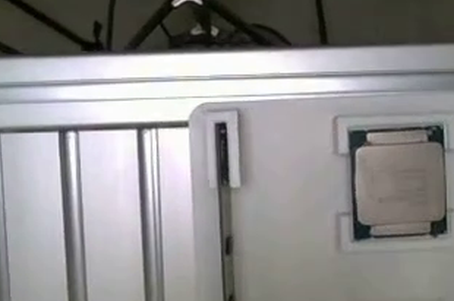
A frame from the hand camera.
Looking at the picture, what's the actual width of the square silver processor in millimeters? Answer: 42
